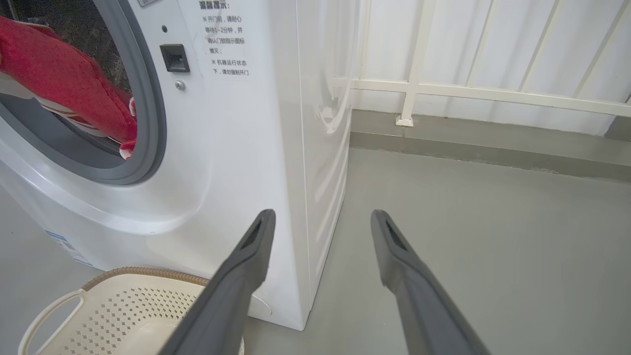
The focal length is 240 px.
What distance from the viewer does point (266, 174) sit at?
0.735ft

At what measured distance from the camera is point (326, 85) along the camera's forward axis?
11.91 inches

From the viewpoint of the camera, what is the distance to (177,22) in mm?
182

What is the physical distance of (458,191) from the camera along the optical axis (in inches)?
29.82

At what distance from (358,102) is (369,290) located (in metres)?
0.793

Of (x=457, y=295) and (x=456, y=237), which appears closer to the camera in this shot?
(x=457, y=295)

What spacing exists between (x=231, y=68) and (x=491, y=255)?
2.243ft

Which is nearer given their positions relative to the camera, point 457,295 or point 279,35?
point 279,35

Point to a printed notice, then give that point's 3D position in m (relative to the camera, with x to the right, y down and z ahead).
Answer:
[224,39], at (-0.061, -0.095, 0.163)

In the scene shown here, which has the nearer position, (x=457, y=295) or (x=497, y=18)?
(x=457, y=295)

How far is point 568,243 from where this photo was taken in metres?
0.582

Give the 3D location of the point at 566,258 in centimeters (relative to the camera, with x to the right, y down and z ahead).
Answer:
(61.1, 19.5, 54.9)

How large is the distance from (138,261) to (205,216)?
26.2cm

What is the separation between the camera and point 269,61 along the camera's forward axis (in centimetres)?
16.5

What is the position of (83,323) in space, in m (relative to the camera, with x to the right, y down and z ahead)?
(-0.380, 0.240, 0.375)

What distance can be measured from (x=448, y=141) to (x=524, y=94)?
1.032 feet

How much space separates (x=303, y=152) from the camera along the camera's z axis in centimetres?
25.5

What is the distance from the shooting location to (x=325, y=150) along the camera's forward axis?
1.164 feet

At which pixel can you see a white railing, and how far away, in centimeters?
[418, 88], 91.4 centimeters
